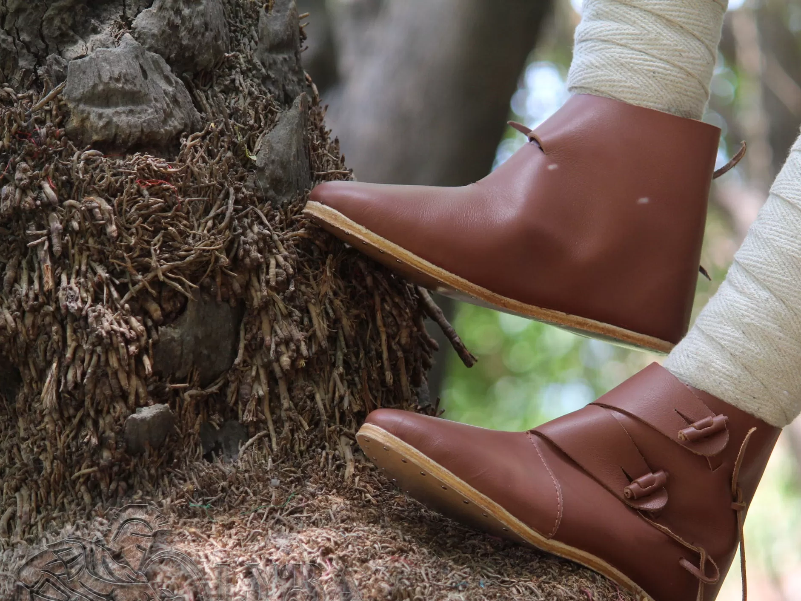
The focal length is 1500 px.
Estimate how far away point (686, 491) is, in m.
1.048
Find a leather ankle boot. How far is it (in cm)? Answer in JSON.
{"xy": [556, 224], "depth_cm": 108.2}
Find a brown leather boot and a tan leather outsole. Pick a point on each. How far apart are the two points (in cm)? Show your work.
Brown leather boot: at (599, 486), depth ≈ 103.5 cm
Tan leather outsole: at (466, 287), depth ≈ 106.6 cm
Gap in the image plane ≈ 16.7 cm
Depth gap = 106.6 - 103.5 = 3.1 cm
Straight-line distance = √(gap in the image plane² + depth gap²) = √(16.7² + 3.1²) = 17.0 cm
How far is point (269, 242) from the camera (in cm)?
104.2
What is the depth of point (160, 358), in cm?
101.3
